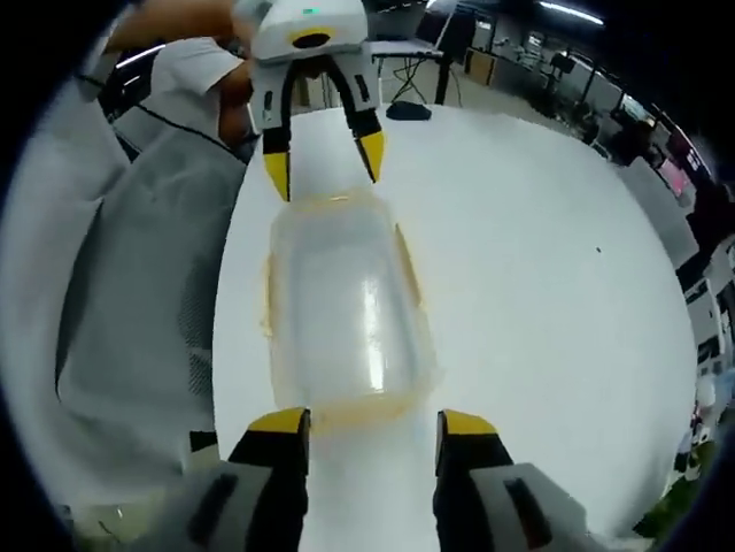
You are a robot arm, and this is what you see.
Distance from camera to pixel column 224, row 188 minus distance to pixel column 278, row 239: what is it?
5.6 centimetres
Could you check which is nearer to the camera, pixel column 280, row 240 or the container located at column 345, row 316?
The container located at column 345, row 316
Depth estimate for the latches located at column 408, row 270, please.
26.1 centimetres
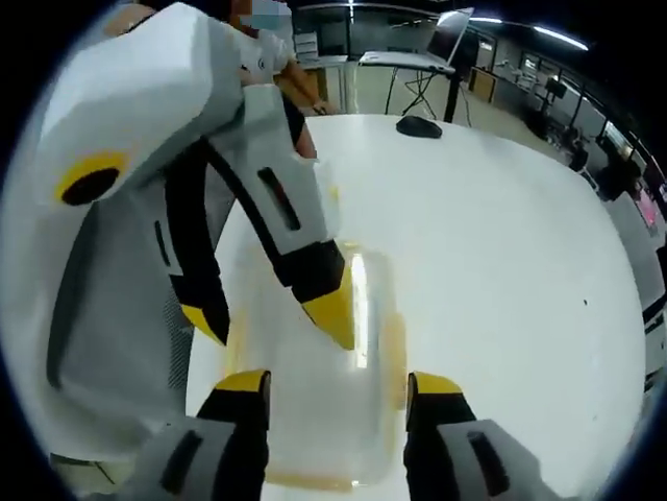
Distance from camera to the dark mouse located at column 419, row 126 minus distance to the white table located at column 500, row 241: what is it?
12.5 centimetres
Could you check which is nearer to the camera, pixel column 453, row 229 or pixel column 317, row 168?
Pixel column 317, row 168
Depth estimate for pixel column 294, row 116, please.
6.4 centimetres
